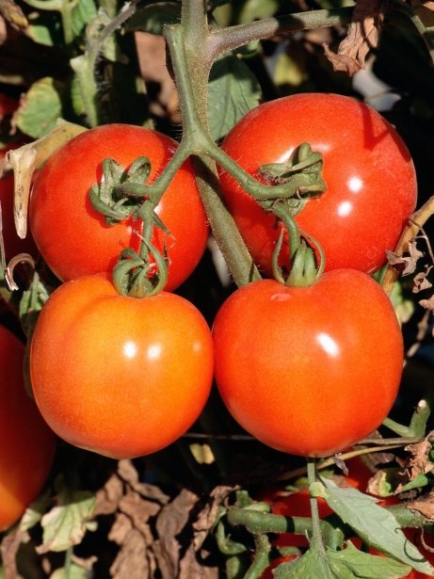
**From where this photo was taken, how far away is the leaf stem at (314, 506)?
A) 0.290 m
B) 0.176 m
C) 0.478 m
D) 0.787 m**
C

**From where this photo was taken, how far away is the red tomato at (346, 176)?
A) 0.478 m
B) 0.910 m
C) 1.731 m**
A

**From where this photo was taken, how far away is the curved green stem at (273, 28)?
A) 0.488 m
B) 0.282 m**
A

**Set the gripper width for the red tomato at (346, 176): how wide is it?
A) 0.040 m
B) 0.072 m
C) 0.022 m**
B

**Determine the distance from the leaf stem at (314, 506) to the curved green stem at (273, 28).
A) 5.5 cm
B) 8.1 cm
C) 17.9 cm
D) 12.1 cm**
C

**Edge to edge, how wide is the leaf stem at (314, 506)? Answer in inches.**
0.1 in

